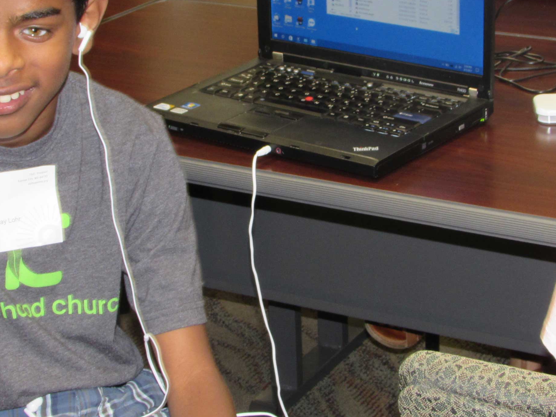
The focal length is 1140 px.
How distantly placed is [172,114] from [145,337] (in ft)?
1.05

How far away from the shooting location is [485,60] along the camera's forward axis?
134 cm

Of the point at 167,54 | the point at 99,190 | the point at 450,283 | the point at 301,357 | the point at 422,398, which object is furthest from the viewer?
the point at 301,357

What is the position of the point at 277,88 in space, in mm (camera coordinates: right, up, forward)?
(-1, 151, 1432)

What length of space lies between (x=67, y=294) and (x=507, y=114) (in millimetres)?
593

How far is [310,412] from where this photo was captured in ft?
6.88

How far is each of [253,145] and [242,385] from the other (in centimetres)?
95

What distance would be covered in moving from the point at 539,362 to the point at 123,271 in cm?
77

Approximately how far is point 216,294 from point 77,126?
132 centimetres

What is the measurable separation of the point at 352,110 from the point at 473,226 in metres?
0.25

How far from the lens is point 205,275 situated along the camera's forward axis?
1.55m

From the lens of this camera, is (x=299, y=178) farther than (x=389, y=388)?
No

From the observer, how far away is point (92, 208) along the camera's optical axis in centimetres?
120

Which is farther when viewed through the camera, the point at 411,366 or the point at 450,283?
the point at 450,283

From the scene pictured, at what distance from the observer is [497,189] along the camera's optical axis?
3.99 ft

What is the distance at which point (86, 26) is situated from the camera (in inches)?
48.9

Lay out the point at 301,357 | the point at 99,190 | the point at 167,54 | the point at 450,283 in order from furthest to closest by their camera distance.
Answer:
the point at 301,357, the point at 167,54, the point at 450,283, the point at 99,190

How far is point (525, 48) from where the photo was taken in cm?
165

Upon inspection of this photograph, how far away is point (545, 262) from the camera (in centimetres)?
135

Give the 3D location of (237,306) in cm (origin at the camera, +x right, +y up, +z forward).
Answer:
(-9, -21, 250)

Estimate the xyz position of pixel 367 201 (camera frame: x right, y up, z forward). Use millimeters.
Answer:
(97, 7, 1229)

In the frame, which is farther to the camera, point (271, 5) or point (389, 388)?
point (389, 388)

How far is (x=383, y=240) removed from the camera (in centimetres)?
142
